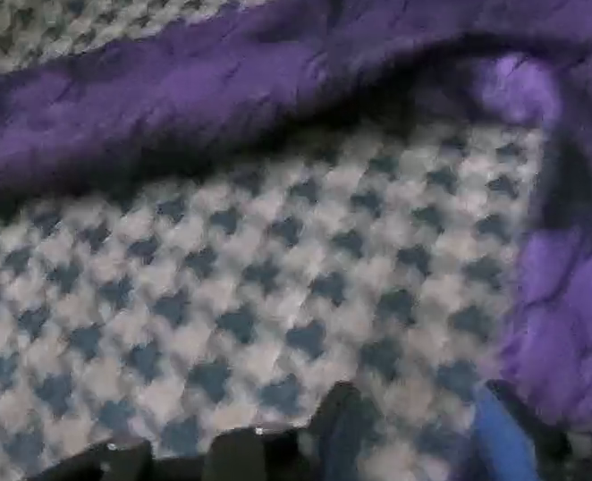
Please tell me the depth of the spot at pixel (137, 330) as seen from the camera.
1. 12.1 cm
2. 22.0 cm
2. 22.0 cm
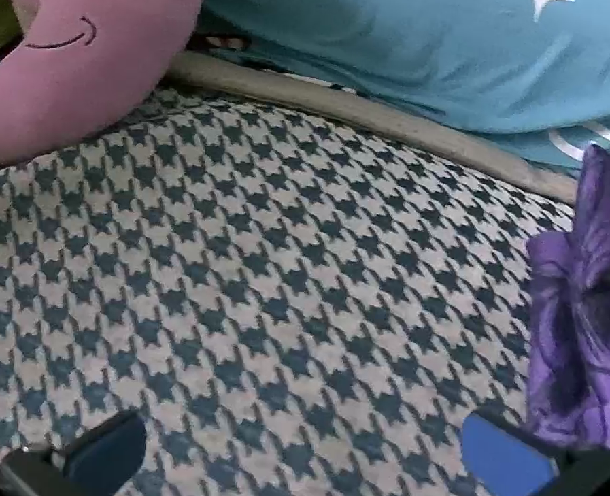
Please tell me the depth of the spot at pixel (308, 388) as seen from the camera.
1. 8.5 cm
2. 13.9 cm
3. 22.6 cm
3. 22.6 cm
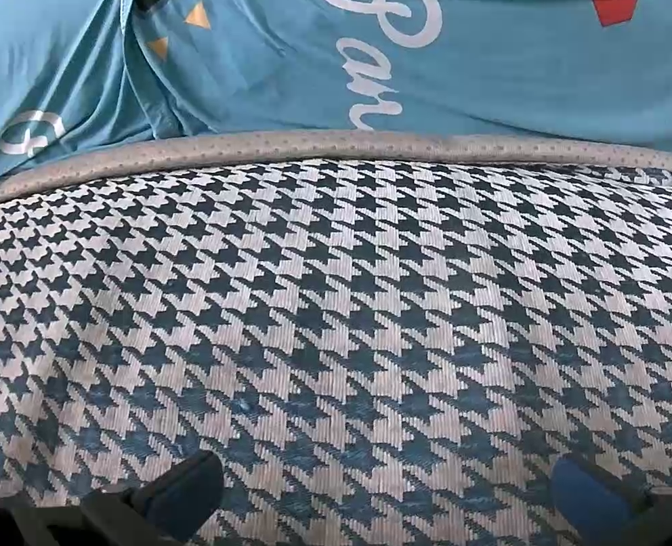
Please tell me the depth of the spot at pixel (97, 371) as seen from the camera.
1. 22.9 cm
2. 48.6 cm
1. 22.9 cm
